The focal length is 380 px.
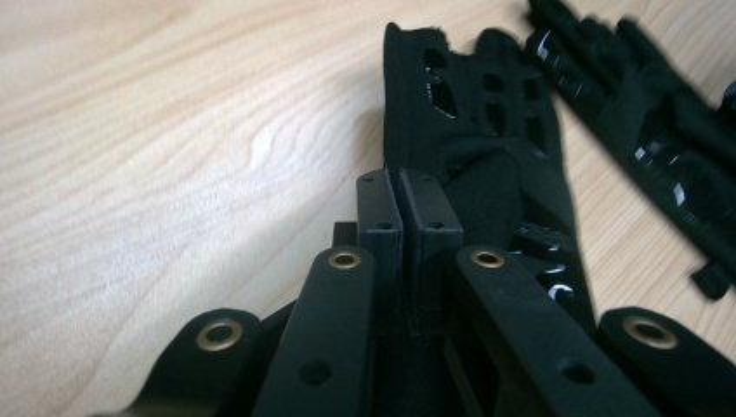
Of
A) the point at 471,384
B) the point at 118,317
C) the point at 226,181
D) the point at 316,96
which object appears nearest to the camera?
the point at 471,384

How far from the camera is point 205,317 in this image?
0.064 metres

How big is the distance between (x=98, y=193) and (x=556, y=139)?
0.180m

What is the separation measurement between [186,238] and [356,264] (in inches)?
2.95

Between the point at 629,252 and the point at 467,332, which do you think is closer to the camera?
the point at 467,332

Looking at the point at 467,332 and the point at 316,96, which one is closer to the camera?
the point at 467,332

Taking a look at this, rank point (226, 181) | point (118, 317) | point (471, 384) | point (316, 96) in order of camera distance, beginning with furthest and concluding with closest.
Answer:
point (316, 96)
point (226, 181)
point (118, 317)
point (471, 384)

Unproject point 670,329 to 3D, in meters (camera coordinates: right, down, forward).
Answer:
(0.049, 0.019, 0.060)

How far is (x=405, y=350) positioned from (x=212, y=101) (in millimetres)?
118

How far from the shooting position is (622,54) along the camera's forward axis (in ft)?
0.683

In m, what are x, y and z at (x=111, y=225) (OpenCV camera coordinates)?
(-0.082, 0.005, 0.120)

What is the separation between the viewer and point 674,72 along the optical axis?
0.701 ft

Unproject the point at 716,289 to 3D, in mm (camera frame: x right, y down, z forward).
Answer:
(154, 36, 166)

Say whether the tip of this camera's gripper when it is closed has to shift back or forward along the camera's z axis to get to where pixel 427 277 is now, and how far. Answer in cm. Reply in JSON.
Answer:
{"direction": "back", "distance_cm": 2.6}

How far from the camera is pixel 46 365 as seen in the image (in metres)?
0.101

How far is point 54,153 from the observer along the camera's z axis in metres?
0.125

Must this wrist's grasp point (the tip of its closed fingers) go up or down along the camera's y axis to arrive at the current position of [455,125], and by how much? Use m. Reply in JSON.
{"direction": "up", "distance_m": 0.035}

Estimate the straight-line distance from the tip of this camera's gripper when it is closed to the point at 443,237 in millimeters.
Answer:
29

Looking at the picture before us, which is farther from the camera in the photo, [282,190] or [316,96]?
[316,96]

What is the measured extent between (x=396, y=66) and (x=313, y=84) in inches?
1.61

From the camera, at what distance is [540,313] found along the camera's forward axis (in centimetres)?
6.0

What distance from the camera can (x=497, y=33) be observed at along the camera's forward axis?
0.649 ft

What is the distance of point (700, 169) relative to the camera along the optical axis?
184mm

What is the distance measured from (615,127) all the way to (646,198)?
39 millimetres

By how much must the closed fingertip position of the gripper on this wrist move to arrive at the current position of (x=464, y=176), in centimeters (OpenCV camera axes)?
(2.5, -1.4, 2.7)

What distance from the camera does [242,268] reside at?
12.4 centimetres

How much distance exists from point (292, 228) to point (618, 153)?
6.54 inches
